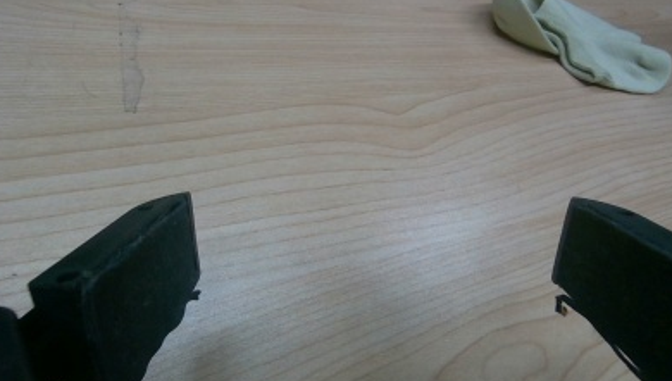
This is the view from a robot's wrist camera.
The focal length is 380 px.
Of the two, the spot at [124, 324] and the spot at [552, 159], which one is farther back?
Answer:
spot at [552, 159]
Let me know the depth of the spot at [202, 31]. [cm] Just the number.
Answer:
20.7
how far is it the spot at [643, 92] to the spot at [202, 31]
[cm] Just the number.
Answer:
27.9
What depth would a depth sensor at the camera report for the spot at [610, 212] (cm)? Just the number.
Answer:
7.6
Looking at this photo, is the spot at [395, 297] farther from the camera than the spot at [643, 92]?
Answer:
No.
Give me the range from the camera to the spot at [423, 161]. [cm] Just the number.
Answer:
16.8
